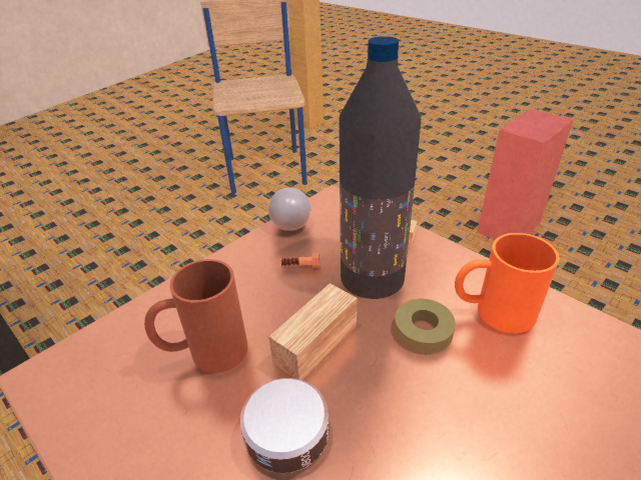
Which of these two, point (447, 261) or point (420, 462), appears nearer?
point (420, 462)

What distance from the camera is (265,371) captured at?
0.525m

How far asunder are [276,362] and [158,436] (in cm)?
14.0

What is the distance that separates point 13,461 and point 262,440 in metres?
1.321

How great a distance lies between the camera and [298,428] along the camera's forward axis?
17.00 inches

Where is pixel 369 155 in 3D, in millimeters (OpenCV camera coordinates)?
(50, -88, 483)

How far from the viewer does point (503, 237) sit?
54.7cm

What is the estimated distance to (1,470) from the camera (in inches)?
52.02

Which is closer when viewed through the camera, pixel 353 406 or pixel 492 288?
pixel 353 406

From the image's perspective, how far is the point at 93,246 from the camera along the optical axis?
213.1 centimetres

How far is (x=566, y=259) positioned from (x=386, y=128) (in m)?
1.780

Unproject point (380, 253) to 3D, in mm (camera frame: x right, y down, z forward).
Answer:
(72, 16, 561)

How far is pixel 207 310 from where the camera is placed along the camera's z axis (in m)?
0.465

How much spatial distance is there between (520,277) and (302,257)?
287 millimetres

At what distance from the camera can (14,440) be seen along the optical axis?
139.2 cm

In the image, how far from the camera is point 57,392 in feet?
1.682
